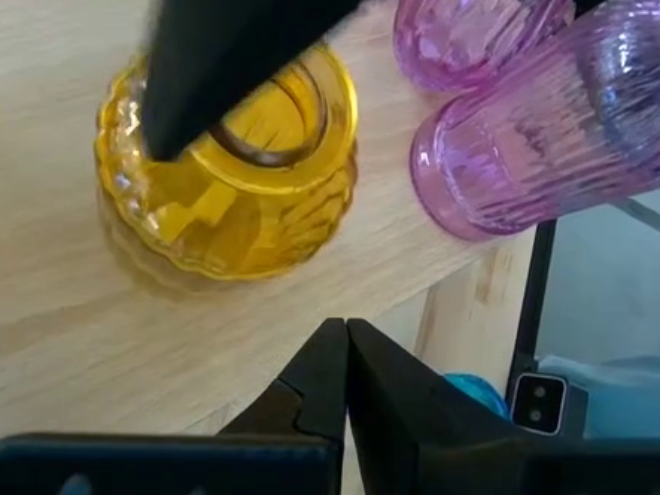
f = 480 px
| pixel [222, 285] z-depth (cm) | 17.4 |
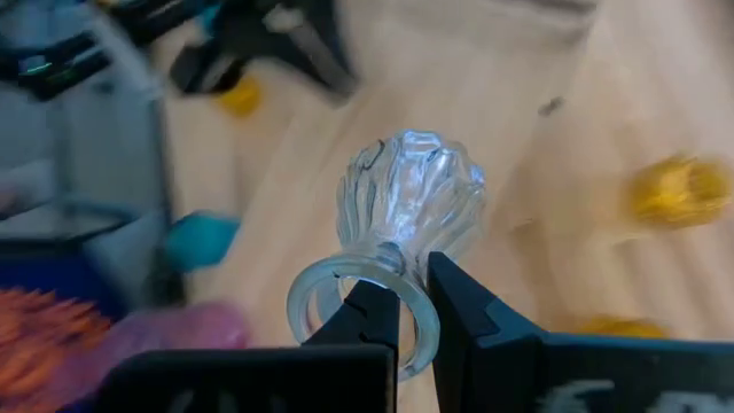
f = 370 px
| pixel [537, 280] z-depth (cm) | 39.5 |
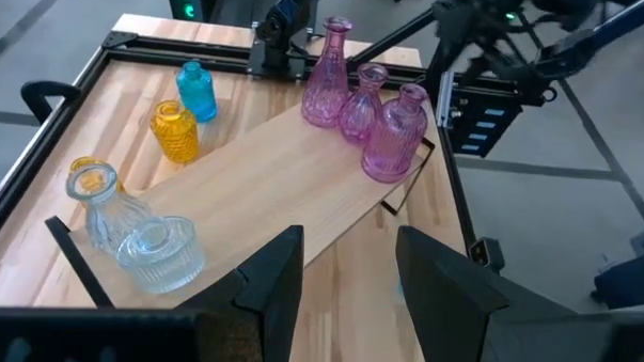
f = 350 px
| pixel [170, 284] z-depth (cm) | 33.3 |
